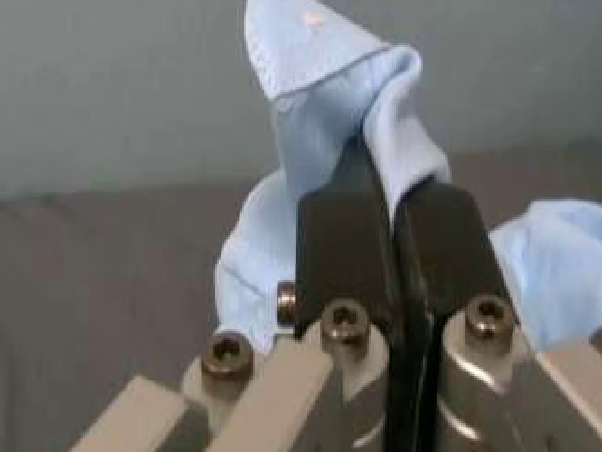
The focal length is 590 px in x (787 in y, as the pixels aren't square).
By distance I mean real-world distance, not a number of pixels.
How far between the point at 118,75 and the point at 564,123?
462mm

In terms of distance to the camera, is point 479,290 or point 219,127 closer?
point 479,290

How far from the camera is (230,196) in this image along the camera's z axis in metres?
0.570

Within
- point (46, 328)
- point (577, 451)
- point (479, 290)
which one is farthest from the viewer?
point (46, 328)

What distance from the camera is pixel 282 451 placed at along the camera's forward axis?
70 mm

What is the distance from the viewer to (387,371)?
0.309ft

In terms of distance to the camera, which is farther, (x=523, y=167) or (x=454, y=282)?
(x=523, y=167)

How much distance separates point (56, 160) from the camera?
1.898 ft

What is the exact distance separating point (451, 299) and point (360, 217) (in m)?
0.024

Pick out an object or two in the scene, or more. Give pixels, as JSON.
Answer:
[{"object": "shirt", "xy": [340, 87]}]

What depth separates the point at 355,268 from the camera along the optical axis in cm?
10.7

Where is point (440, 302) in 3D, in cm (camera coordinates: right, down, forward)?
(2.4, 1.0, 10.0)

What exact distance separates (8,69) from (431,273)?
1.741ft

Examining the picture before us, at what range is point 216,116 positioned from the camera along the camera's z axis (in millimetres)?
576

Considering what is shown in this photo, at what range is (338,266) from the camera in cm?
10.8

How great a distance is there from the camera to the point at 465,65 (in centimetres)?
58.0

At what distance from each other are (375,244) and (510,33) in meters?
0.518

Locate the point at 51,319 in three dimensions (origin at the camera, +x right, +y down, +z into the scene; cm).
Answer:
(-18.3, 5.1, 44.0)
